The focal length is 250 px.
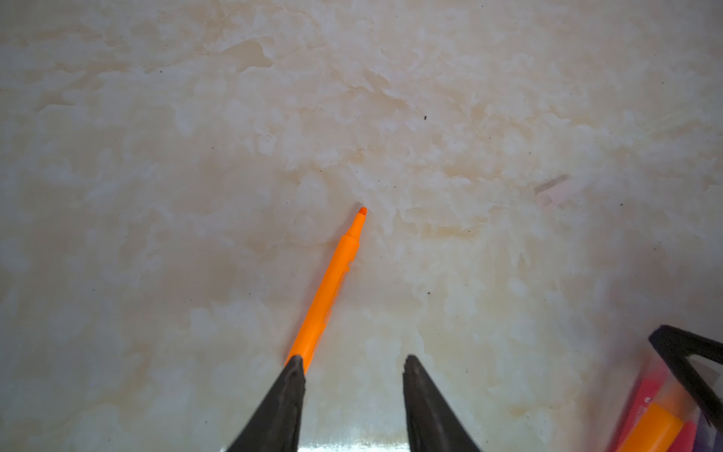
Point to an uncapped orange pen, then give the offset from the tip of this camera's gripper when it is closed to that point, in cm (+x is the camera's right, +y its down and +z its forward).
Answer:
(329, 293), offset (-1.5, -0.6, 8.3)

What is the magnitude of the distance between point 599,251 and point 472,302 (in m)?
0.131

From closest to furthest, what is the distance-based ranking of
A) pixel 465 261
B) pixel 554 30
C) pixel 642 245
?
pixel 465 261
pixel 642 245
pixel 554 30

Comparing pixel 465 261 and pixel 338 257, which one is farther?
pixel 465 261

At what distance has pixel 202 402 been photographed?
16.6cm

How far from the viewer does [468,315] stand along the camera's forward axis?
19.9cm

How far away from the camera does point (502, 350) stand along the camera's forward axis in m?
0.197

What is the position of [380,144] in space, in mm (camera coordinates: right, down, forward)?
(24, -65, 218)

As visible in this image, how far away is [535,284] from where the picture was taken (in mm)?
211

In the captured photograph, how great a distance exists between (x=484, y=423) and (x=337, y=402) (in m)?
0.109

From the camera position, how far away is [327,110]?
0.717 ft

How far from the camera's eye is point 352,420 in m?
0.174

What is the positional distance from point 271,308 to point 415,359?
12.3 cm

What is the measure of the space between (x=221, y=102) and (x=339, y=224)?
135mm

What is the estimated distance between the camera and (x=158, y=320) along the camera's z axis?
172 mm

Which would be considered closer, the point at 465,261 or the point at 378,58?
the point at 465,261

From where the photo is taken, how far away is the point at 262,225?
0.192 meters

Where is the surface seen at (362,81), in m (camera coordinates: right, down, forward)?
(0.010, -0.121, 0.228)
